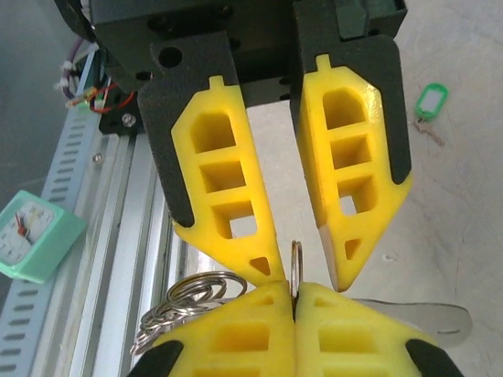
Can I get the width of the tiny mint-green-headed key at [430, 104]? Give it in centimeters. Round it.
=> Something like 2 cm.
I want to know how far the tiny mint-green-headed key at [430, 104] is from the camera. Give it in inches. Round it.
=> Somewhere near 14 in.
